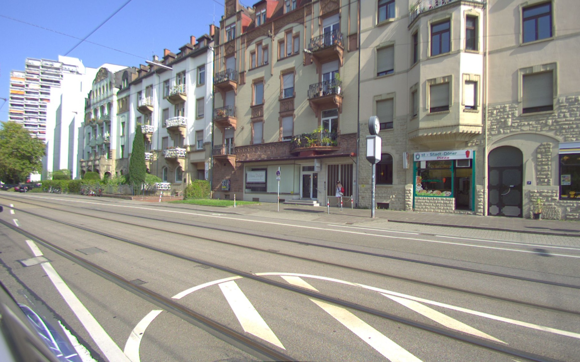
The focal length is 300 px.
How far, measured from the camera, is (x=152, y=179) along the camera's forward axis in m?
32.7

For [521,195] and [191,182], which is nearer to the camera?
[521,195]

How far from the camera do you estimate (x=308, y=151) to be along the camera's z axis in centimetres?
2225

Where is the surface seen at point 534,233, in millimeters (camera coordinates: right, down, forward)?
(9361, 1947, 11342)

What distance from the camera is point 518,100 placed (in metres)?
15.2

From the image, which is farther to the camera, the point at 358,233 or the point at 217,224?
the point at 217,224

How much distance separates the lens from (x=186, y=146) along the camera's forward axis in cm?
3369

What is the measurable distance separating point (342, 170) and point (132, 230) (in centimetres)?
1510

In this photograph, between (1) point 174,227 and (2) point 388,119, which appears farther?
(2) point 388,119

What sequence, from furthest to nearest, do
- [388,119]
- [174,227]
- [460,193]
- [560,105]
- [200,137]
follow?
1. [200,137]
2. [460,193]
3. [388,119]
4. [560,105]
5. [174,227]

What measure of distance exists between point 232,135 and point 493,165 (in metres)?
21.5

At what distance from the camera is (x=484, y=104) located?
52.6 ft

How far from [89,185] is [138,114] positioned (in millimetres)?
11366

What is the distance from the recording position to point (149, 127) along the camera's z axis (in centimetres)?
3866

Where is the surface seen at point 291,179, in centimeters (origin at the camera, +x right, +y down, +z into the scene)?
(47, -1, 2435)

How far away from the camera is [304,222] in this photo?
14924 millimetres

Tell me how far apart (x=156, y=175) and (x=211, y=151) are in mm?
11803

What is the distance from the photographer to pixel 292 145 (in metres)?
24.3

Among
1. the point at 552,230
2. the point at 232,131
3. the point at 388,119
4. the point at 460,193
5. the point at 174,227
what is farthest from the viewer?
the point at 232,131

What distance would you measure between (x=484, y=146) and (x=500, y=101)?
92.0 inches

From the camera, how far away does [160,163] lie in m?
38.1

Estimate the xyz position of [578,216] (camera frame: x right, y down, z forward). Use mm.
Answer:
(13207, 1590, 13584)

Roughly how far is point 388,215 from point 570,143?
8682mm
